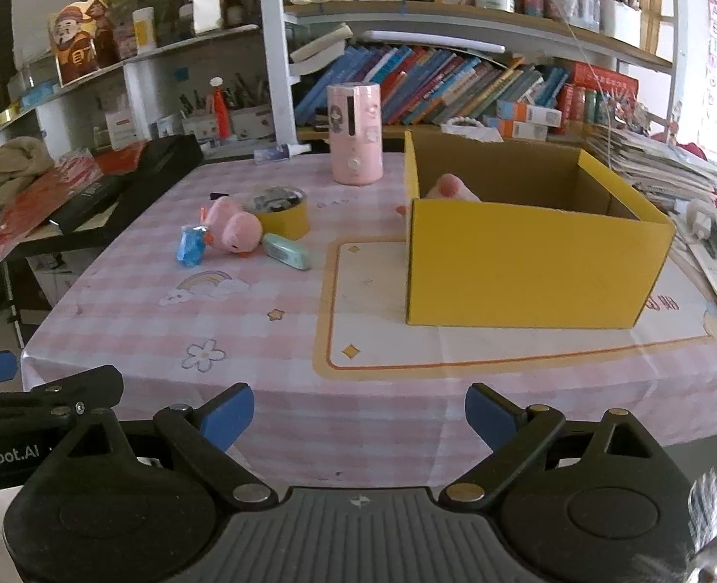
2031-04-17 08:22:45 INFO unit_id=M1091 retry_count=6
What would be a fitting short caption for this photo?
Robot gripper facing a cluttered table
Any idea how far pixel column 468, row 95 is from the open yellow box at column 531, row 270 in inches? Format: JSON
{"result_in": 24.7}
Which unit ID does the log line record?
M1091
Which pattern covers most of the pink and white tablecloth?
Checked
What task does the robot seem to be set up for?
It seems to be set up to pick up small items from the table and put them in the box.
